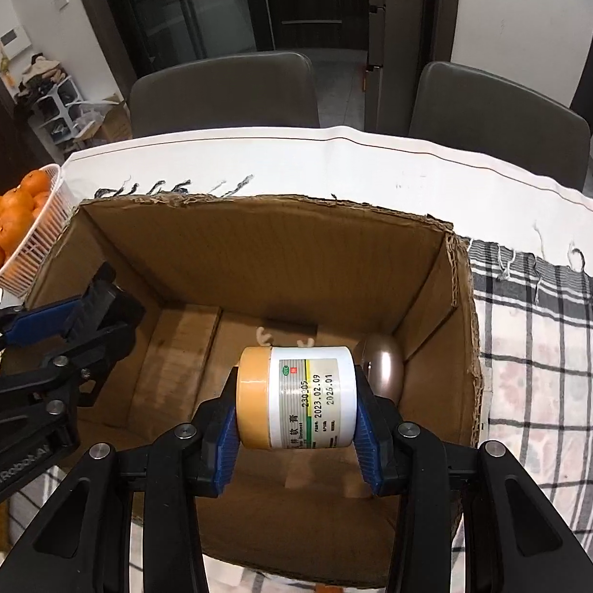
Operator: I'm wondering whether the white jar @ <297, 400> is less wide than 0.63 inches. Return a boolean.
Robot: False
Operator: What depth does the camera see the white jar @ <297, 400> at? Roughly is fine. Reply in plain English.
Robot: The white jar @ <297, 400> sits about 4 inches away.
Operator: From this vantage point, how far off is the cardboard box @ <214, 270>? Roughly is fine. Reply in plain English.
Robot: Maybe 8 inches.
